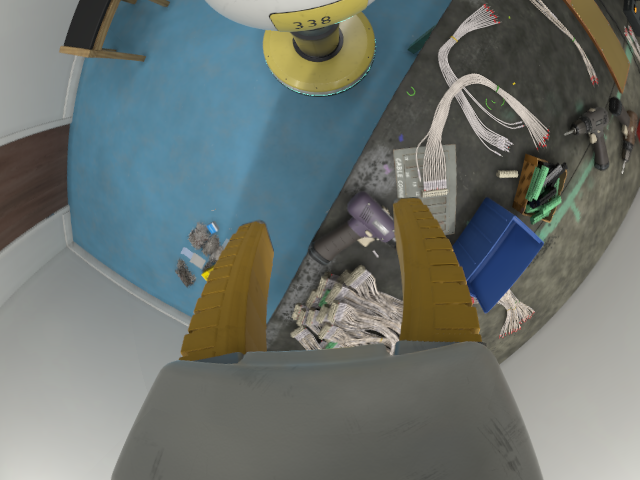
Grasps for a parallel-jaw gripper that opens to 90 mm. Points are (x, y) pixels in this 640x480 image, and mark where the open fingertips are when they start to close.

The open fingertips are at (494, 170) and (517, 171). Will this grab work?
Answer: No

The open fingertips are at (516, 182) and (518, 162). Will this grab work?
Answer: No

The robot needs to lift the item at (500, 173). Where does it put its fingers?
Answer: [[501, 182], [503, 162]]

